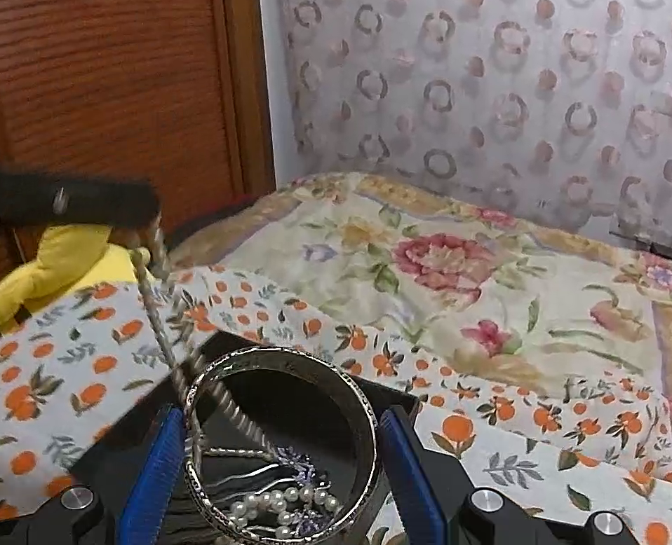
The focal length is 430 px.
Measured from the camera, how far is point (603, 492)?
204 millimetres

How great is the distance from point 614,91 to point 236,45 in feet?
4.913

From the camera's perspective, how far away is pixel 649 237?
158.6cm

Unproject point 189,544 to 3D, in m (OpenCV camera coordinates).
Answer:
(-0.073, 0.141, 0.182)

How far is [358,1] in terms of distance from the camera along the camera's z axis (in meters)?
1.744

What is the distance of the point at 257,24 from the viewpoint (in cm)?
185.0

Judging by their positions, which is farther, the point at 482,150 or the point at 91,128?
the point at 482,150

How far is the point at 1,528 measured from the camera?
55mm

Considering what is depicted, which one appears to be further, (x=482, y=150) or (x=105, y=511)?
(x=482, y=150)

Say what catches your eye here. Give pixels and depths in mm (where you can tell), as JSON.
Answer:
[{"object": "silver bangle", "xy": [358, 396]}, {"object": "chain", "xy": [162, 330]}, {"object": "wooden wardrobe", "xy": [74, 11], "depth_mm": 665}]

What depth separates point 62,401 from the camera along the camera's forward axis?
0.269m

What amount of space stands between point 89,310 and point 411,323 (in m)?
0.575

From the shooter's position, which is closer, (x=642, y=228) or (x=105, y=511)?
(x=105, y=511)

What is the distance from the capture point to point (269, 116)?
2146 millimetres

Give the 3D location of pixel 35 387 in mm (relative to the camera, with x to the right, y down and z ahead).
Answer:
(-241, 90, 279)

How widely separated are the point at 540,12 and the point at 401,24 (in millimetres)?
636

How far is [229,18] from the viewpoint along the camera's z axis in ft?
3.486

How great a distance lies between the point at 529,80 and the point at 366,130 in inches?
32.89
